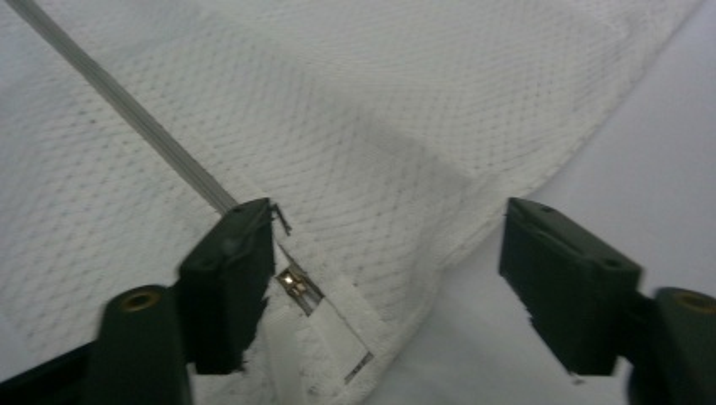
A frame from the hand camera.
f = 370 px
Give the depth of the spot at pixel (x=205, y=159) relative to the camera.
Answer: Approx. 18.3 centimeters
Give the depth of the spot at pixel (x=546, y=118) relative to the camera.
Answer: Approx. 19.6 centimeters
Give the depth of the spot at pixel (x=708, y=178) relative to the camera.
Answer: Approx. 17.6 centimeters
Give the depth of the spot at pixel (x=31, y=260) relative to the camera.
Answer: Approx. 15.6 centimeters
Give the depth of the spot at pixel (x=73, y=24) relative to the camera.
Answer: Approx. 22.0 centimeters
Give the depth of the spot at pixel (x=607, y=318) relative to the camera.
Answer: Approx. 6.9 centimeters
